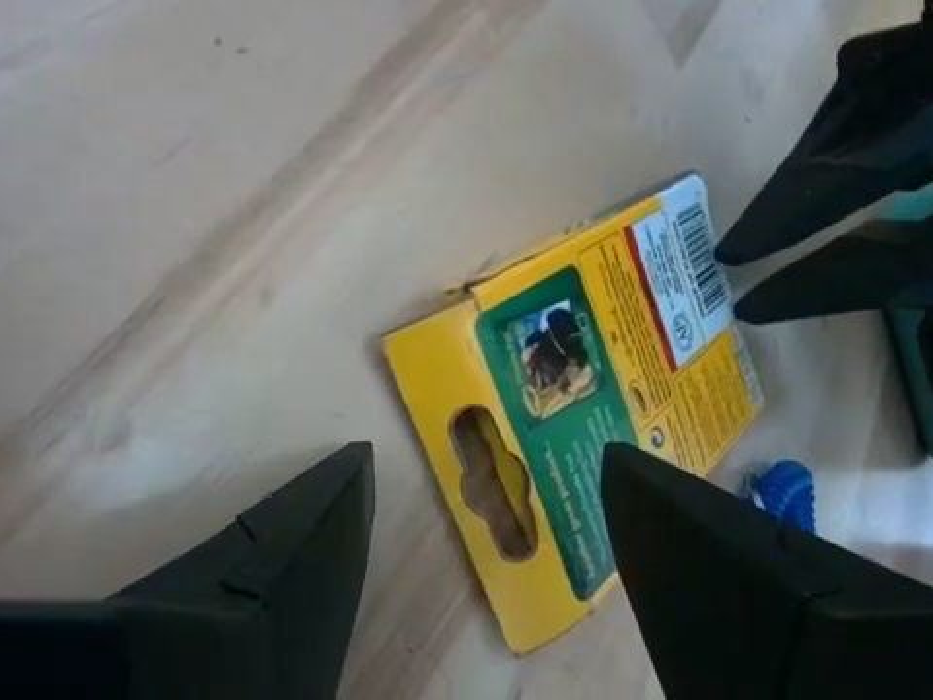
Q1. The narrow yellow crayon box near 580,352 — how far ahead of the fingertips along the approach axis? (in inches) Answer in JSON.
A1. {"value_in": 0.9}

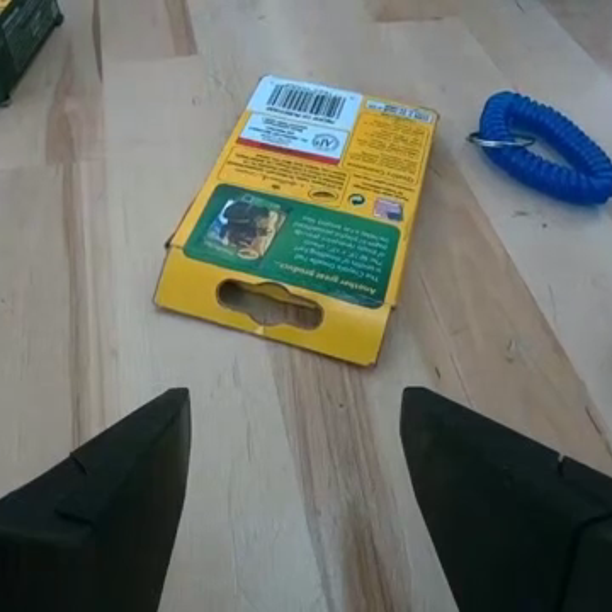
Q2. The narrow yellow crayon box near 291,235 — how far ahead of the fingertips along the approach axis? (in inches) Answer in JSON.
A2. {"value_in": 2.9}

